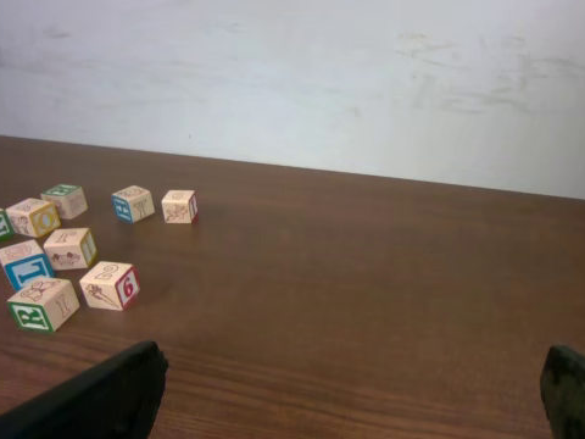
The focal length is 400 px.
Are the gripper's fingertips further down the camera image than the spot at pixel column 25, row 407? no
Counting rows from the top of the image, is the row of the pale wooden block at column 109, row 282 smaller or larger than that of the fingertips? smaller
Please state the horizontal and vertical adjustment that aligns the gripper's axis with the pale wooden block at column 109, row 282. left: 20.2 cm, down: 11.2 cm
